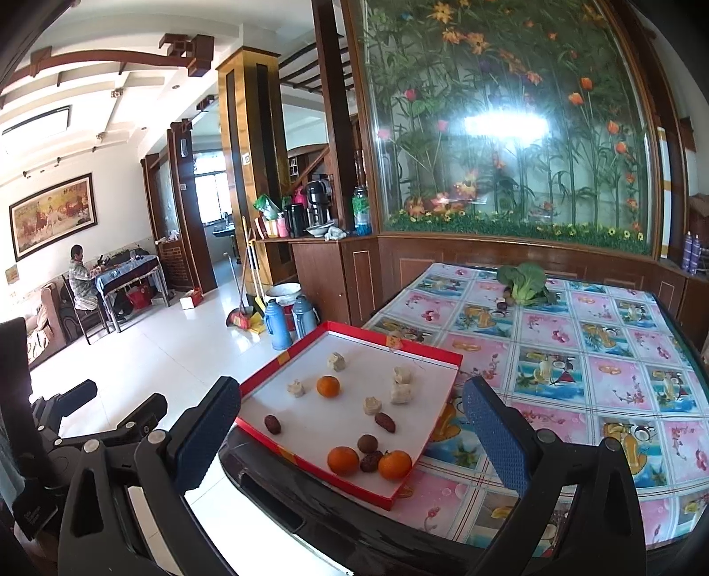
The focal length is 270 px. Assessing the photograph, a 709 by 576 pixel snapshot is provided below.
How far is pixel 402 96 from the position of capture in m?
1.239

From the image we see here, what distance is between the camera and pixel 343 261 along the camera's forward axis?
5.362ft

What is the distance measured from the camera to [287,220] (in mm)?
1753

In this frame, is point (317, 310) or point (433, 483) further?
point (317, 310)

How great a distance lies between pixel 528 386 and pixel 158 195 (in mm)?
5073

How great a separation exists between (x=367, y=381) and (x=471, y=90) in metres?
1.527

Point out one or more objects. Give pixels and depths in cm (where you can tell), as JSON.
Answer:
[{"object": "floral patterned tablecloth", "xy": [590, 381]}, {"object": "wooden counter", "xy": [319, 242], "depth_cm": 163.6}, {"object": "leafy green vegetable", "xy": [523, 284], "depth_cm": 52.5}, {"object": "glass panel", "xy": [510, 124]}]

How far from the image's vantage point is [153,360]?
1.841 meters

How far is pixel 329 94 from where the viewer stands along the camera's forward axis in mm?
1374

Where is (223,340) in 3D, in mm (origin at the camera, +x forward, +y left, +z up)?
(2086, 1068, -343)

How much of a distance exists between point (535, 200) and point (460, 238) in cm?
48.8

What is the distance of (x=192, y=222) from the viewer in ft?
9.892

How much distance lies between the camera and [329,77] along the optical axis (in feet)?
4.366

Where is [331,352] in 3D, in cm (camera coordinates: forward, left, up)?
(45.2, 3.4, -8.8)

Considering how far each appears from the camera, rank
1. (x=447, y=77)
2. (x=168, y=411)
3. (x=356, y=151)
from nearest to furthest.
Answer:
(x=447, y=77), (x=168, y=411), (x=356, y=151)

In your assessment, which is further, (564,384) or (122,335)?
(122,335)

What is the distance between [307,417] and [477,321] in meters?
0.379

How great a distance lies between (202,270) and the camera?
128.08 inches
